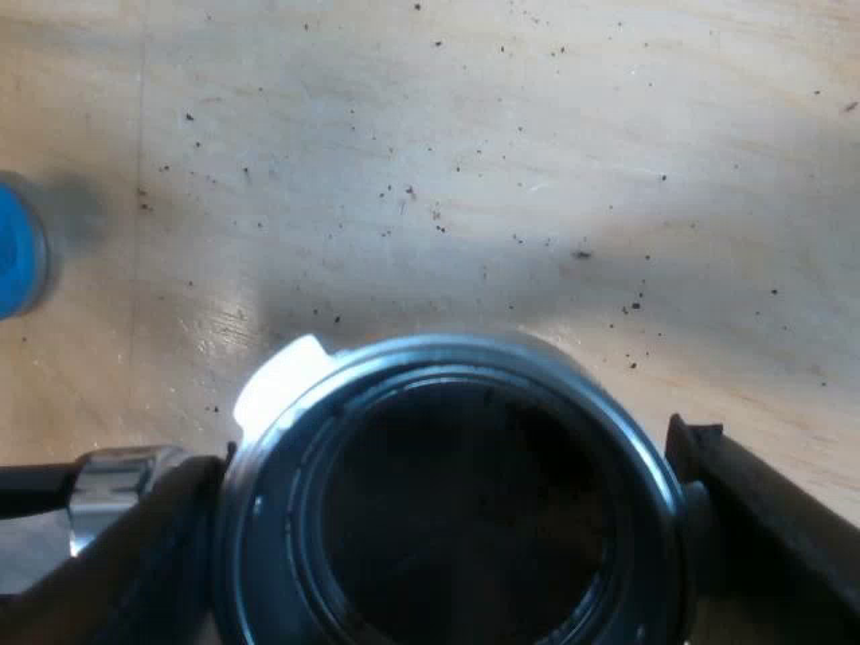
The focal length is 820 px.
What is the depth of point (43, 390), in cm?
29.7
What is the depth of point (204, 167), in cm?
25.9
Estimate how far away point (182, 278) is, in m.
0.269
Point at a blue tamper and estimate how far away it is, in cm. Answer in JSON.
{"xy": [14, 249], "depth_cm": 27.6}
